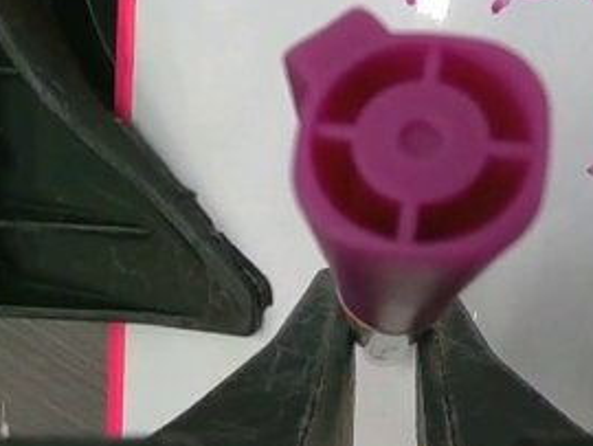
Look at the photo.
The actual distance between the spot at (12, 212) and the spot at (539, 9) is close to 5.8 inches.
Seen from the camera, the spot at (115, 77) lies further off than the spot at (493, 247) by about 7.6 inches.
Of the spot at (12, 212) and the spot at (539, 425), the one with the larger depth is the spot at (12, 212).
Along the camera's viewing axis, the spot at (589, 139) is 6.6 inches out.
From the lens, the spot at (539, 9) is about 6.6 inches away.
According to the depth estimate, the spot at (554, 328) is 7.0 inches from the camera.
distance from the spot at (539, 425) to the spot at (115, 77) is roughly 7.5 inches
